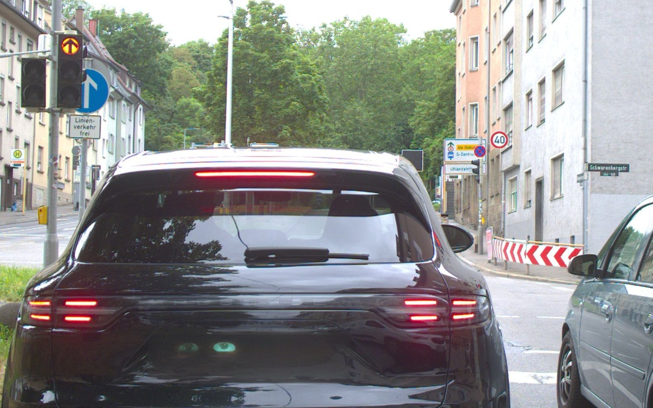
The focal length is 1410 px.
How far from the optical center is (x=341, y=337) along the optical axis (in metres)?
4.84

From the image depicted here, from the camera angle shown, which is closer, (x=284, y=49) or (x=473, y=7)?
(x=284, y=49)

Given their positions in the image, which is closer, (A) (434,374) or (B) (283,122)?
(A) (434,374)

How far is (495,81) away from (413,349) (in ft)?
194

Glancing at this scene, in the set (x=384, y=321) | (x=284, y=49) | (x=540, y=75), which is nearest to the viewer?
(x=384, y=321)

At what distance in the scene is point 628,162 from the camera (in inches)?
1419

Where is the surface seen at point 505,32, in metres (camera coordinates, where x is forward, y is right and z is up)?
(59.44, 7.56, 7.19)

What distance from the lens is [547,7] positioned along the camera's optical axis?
4688 cm

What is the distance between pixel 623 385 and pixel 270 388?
3481 millimetres

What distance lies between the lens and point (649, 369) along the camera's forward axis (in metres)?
7.27

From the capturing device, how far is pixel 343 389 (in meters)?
4.90

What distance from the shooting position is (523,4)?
51840 millimetres

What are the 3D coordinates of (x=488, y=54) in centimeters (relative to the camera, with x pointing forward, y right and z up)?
(6506, 749, 685)

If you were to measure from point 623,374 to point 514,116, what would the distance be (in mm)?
46629

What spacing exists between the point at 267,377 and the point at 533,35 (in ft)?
152

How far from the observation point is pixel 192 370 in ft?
15.9

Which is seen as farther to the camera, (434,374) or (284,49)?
(284,49)

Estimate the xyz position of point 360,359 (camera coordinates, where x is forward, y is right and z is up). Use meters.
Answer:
(4.98, 0.12, -0.54)

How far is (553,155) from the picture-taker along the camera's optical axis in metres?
45.0

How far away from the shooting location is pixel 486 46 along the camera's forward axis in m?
64.9

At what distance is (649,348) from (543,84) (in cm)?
4128

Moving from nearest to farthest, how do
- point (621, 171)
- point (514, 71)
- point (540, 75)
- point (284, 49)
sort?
point (621, 171)
point (540, 75)
point (514, 71)
point (284, 49)

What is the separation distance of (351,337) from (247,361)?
387 mm
